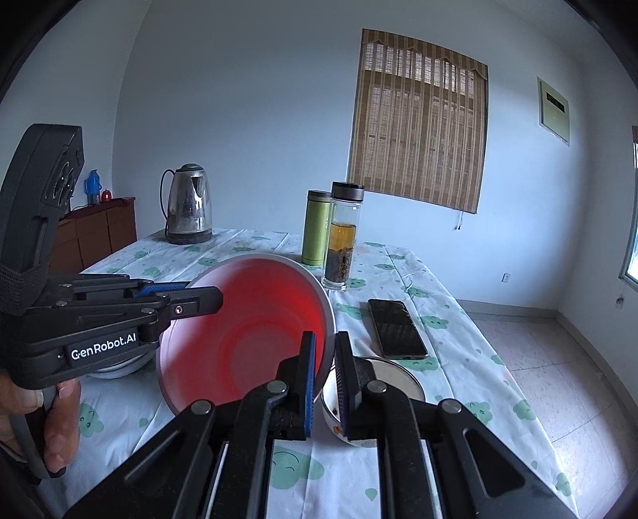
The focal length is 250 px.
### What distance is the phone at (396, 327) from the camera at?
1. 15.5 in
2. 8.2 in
1

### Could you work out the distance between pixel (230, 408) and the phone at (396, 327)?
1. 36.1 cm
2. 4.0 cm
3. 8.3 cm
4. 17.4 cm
1

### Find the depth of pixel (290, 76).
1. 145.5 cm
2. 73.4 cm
1

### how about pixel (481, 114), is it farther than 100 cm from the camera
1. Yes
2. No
1

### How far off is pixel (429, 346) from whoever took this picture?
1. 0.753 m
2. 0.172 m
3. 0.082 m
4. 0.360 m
4

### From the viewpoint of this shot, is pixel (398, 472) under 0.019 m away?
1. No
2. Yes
1

